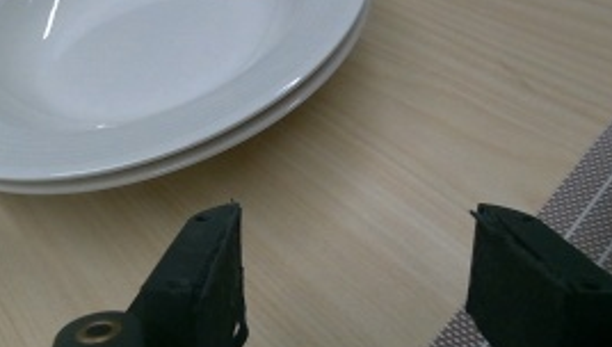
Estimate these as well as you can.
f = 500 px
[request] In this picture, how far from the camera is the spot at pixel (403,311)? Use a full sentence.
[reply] The spot at pixel (403,311) has a depth from the camera of 0.161 meters.
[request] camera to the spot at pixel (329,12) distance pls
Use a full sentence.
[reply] Seen from the camera, the spot at pixel (329,12) lies at a depth of 0.199 meters.
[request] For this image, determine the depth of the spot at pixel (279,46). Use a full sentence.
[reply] From the viewpoint of this photo, the spot at pixel (279,46) is 0.194 meters away.
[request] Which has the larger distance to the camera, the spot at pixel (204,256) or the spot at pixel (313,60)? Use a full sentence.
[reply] Of the spot at pixel (204,256) and the spot at pixel (313,60), the one with the larger depth is the spot at pixel (313,60).
